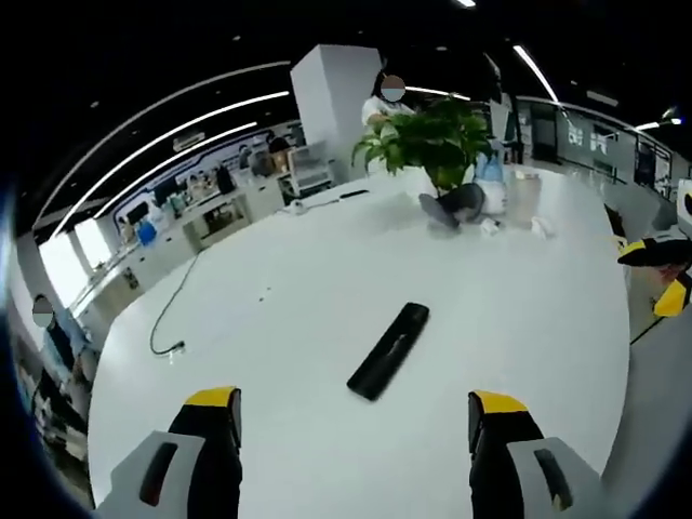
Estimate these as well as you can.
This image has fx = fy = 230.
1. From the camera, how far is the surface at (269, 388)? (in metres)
Maybe 0.26m.
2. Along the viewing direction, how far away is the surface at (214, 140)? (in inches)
Close to 140in.
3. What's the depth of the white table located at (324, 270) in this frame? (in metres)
I'd say 0.46m.
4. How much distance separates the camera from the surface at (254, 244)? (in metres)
I'd say 0.67m.
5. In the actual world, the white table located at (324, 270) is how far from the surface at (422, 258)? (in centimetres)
Around 19cm, point to point.
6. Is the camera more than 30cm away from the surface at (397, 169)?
Yes
